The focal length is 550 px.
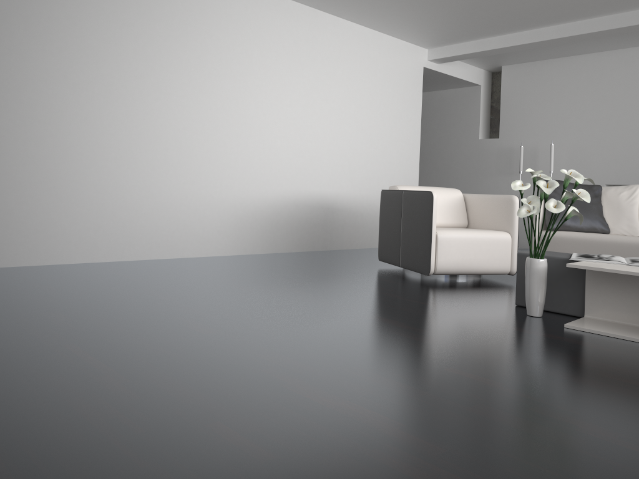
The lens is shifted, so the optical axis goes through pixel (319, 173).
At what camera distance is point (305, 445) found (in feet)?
4.35

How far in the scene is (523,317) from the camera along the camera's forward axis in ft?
9.58

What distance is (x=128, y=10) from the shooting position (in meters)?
4.30

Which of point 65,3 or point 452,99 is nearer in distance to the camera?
point 65,3

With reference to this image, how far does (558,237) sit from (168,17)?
12.1ft

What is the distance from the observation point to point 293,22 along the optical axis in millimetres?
5466

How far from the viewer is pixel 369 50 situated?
20.5ft

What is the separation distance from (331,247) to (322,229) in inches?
9.7

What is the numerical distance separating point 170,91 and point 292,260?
5.85 feet

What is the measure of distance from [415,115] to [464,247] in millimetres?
3125

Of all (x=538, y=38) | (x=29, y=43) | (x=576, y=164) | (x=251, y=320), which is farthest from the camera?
(x=576, y=164)

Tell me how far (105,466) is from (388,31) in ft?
18.9

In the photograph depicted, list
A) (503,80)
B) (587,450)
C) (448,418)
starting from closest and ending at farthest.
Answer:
(587,450) < (448,418) < (503,80)

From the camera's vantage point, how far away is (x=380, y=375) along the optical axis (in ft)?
6.12

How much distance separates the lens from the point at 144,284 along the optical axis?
3.33 m

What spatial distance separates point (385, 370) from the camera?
1.92 metres

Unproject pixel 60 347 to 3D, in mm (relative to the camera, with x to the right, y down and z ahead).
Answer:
(-944, 634, 2000)

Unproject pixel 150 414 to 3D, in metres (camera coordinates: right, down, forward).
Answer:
(-0.45, 0.64, 1.46)

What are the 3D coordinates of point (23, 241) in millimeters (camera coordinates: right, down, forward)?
(-2047, 471, 3798)

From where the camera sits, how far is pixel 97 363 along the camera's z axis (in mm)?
1847

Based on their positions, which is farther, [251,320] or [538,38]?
[538,38]

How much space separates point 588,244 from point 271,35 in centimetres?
334

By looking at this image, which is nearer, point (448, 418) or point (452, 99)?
point (448, 418)
